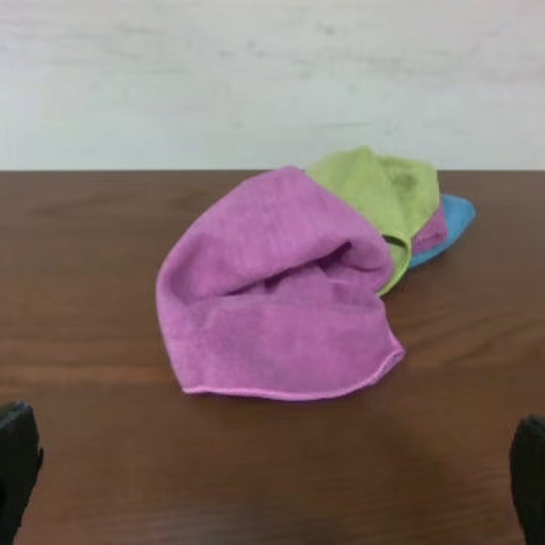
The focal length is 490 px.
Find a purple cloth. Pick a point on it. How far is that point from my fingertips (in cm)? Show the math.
Where the fingertips would meet: at (271, 450), depth ≈ 9.5 cm
Purple cloth: at (274, 271), depth ≈ 35.0 cm
Ahead = object depth - fingertip depth = 35.0 - 9.5 = 25.5 cm
Right of the fingertips ≈ 0.2 cm
Down from the fingertips ≈ -3.4 cm
Straight-line distance = √(ahead² + right² + down²) = √(25.5² + 0.2² + (-3.4)²) = 25.7 cm
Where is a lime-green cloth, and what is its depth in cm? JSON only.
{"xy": [386, 183], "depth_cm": 43.4}
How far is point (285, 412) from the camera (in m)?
0.312
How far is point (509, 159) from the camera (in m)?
0.682
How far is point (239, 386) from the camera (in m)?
0.308
